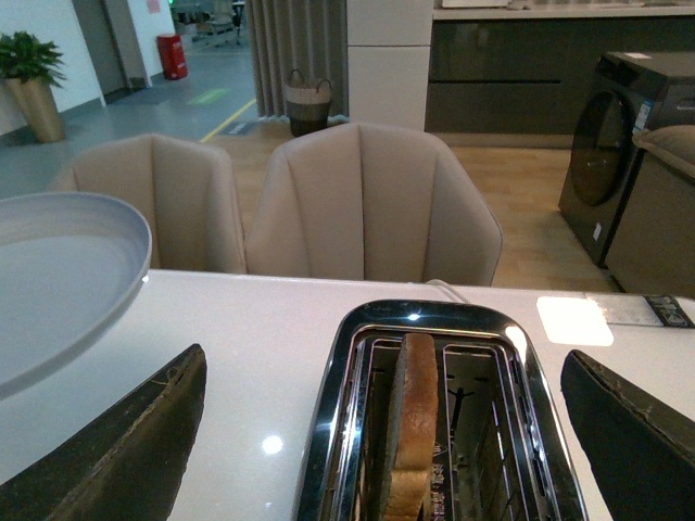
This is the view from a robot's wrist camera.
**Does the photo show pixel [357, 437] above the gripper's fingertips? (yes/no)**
No.

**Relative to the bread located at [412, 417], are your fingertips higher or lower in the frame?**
The fingertips are higher in the frame.

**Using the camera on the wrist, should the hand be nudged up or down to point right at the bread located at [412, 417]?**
Nudge it down.

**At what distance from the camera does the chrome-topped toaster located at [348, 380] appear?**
Approximately 300 mm.

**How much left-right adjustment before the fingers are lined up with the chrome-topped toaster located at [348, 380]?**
About 8 mm left.

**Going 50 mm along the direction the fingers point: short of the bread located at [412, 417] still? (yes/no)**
yes

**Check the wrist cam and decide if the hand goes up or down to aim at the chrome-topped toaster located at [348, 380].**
It has to go down to point at the chrome-topped toaster located at [348, 380].

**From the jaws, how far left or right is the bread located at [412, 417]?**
For the bread located at [412, 417]: 25 mm right.

